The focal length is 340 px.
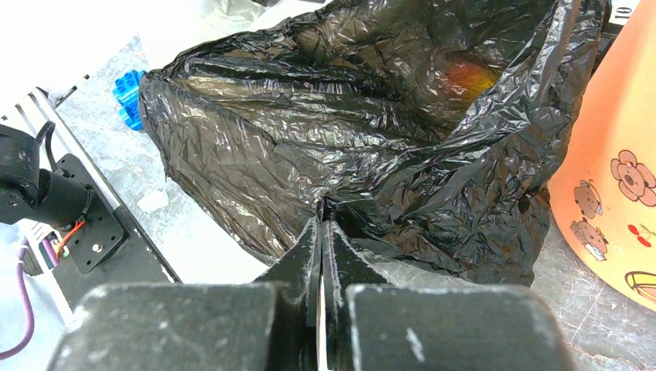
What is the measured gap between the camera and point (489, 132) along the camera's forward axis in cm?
14.5

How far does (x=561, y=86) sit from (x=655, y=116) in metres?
0.04

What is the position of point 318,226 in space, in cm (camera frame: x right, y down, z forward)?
(-0.3, 1.5, 13.0)

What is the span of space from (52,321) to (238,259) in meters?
0.25

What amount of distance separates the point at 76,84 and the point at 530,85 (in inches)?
28.45

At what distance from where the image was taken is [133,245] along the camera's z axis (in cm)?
41.2

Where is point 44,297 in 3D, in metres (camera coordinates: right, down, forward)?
(-0.354, 0.139, 0.416)

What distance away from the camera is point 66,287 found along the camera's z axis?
0.41 meters

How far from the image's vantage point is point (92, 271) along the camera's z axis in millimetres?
411

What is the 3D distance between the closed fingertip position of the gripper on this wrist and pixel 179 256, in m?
0.30

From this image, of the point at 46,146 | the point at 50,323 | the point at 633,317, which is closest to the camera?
the point at 633,317

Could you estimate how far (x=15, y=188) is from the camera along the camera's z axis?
1.146 ft

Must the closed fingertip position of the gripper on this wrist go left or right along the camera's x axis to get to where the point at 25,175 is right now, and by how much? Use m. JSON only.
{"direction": "left", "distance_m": 0.316}

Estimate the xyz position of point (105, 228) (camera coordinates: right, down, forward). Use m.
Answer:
(-0.282, 0.053, 0.424)

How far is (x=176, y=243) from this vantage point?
0.40 meters

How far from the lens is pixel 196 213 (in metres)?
0.41

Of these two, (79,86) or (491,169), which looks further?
(79,86)

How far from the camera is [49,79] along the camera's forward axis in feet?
2.00

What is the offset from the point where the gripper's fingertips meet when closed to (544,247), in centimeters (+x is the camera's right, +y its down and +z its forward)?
(19.7, 3.8, 14.6)

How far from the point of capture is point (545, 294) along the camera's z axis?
283 mm

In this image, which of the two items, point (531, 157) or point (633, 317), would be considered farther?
point (633, 317)

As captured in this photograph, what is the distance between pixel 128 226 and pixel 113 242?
0.03 meters

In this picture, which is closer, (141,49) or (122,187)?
(122,187)

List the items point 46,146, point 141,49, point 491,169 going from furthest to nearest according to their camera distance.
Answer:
point 141,49
point 46,146
point 491,169

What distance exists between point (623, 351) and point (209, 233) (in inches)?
15.66

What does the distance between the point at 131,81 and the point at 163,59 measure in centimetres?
6.4

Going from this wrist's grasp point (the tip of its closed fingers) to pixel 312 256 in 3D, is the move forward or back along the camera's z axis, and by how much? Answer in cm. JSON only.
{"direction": "back", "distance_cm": 5.2}
